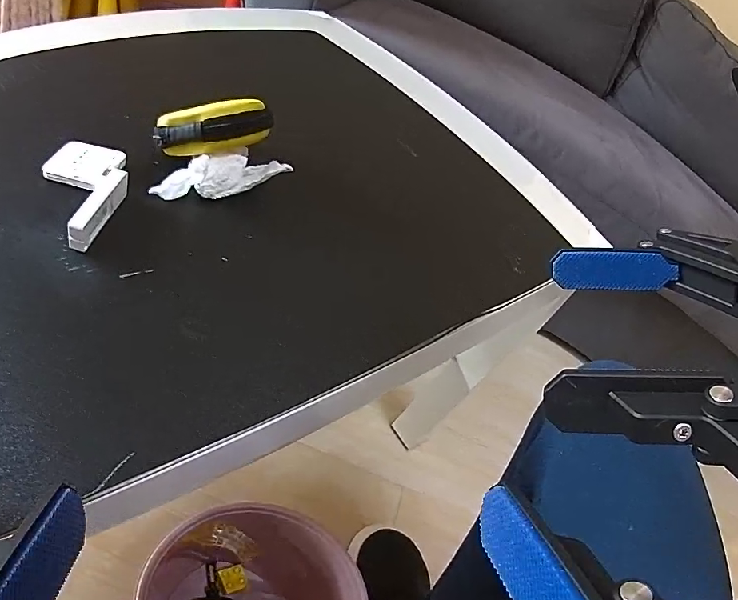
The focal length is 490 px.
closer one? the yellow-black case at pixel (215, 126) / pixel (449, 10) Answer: The yellow-black case at pixel (215, 126)
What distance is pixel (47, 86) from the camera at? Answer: 33.1 centimeters
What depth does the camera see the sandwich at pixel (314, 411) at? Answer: No sandwich in this image
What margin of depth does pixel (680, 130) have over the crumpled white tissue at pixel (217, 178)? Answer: 78.9 centimeters
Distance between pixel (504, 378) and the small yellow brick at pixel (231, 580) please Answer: 63.6 centimeters
